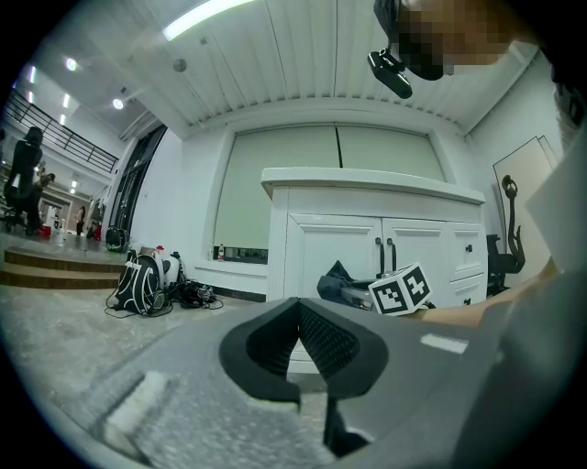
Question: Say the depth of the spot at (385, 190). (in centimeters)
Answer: 38.8 centimeters, roughly.

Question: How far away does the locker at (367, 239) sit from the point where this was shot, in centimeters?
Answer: It's roughly 36.9 centimeters from the lens.

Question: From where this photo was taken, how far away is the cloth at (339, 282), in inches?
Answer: It's about 12.6 inches away.

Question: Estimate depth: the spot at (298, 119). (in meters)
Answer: Depth: 1.801 meters.

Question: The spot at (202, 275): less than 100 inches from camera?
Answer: yes

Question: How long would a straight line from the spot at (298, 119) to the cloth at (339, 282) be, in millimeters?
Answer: 2382 millimeters or so.

